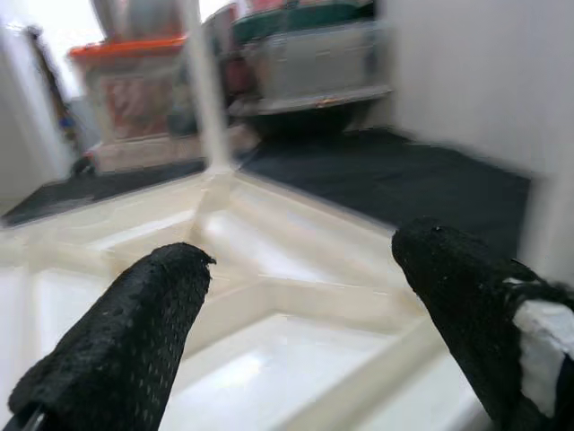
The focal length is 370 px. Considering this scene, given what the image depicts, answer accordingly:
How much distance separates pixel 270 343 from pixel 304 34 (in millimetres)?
727

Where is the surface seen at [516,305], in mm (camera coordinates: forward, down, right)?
(61, 15, 38)

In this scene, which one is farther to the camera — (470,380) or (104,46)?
(104,46)

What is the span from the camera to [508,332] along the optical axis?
2.45 inches

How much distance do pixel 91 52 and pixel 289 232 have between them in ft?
3.084

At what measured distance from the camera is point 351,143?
808 mm

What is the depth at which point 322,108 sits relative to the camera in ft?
2.752

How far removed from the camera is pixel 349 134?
87.3 centimetres

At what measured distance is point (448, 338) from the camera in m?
0.081

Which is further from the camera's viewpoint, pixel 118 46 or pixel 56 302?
pixel 118 46

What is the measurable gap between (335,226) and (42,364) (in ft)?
1.064

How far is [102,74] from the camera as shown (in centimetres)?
102.6

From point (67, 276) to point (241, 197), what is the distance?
22.0 cm

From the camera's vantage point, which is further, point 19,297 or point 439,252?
point 19,297

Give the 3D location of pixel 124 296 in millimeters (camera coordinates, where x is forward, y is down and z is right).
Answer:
(69, 16, -31)

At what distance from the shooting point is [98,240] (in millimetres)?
442

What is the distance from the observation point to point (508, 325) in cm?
6.2

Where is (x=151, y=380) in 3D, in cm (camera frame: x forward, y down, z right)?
(6.6, 3.0, -2.5)

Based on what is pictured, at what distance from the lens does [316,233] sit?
37.3cm

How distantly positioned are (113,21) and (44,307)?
101.0cm

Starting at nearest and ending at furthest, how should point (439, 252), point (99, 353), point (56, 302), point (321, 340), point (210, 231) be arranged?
point (99, 353) < point (439, 252) < point (321, 340) < point (56, 302) < point (210, 231)

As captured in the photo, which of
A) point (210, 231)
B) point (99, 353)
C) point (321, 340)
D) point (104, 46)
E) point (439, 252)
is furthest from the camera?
point (104, 46)

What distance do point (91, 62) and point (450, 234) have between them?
1181 mm
